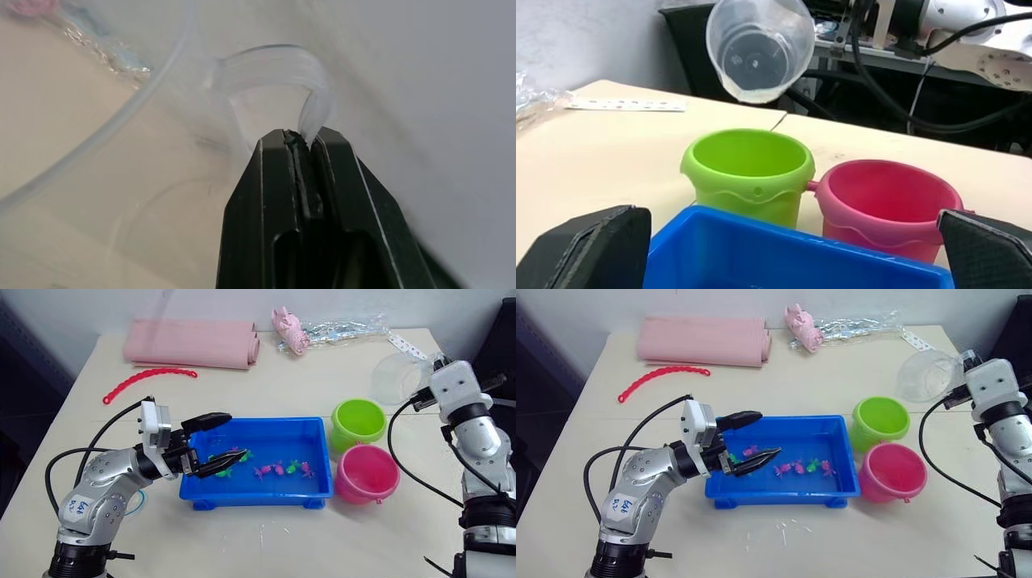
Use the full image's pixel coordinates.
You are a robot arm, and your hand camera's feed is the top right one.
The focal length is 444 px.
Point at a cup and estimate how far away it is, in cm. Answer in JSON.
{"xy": [761, 42], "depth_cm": 37.6}
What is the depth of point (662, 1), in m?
0.939
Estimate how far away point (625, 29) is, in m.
0.874
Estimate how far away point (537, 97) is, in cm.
71.4
